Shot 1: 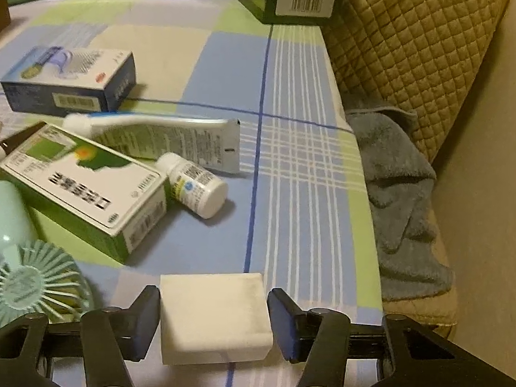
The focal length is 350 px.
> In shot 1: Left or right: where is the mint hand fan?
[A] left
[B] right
A
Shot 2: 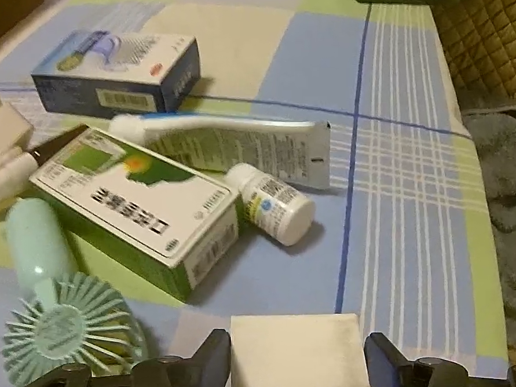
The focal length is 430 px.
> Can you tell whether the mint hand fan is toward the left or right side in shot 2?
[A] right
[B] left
B
